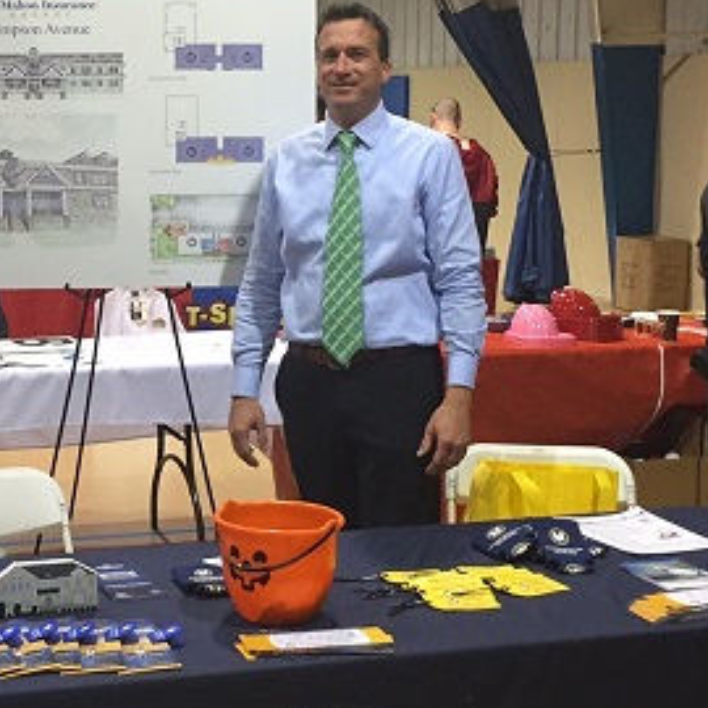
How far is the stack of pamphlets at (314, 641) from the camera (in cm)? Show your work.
Edge pixels: (235, 647), (393, 638)
Real size ≈ 19.3 cm
Size in pixels = sqrt((393 - 235)^2 + (647 - 638)^2) = 158 px
Focal length ≈ 1550 px
Depth = focal length * real size / size in pixels = 1550 * 19.3 / 158 = 189.3 cm
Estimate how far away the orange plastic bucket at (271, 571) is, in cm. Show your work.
Edge pixels: (215, 527), (343, 527)
Real size ≈ 16.2 cm
Size in pixels = 343 - 215 = 128 px
Depth = focal length * real size / size in pixels = 1550 * 16.2 / 128 = 196.2 cm
